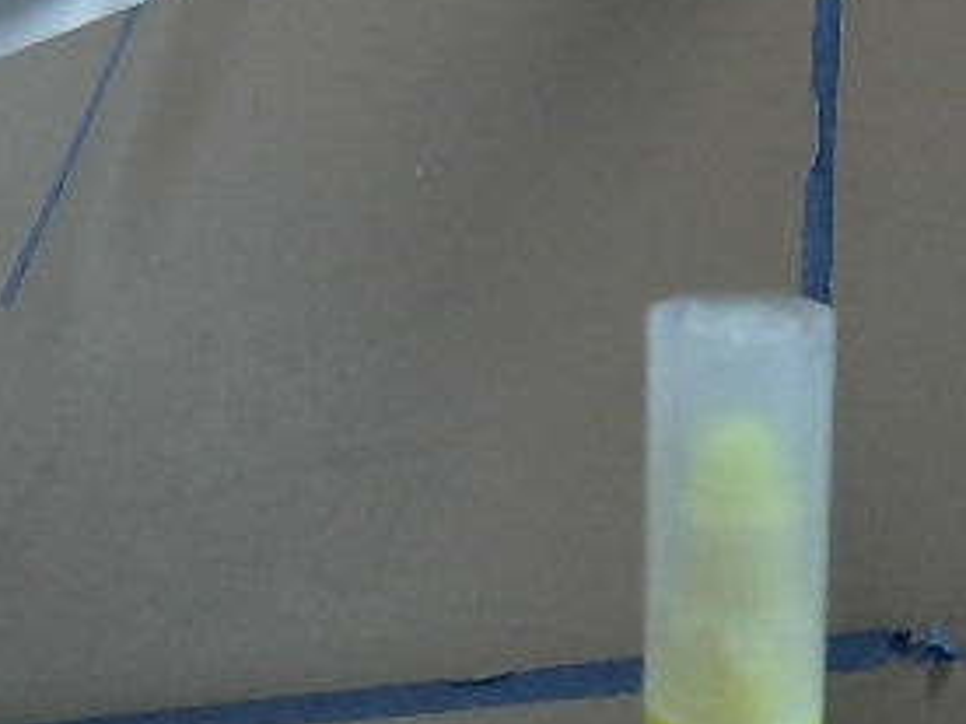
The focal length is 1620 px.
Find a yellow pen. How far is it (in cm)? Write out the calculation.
Location: (736, 365)
Edge pixels: (645, 653), (824, 655)
Span in pixels = sqrt((824 - 645)^2 + (655 - 653)^2) = 179 px
Real span: about 1.5 cm
Depth = focal length * real span / span in pixels = 1620 * 1.5 / 179 = 13.6 cm
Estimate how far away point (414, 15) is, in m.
0.692
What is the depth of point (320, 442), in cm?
55.0
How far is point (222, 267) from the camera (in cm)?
64.9
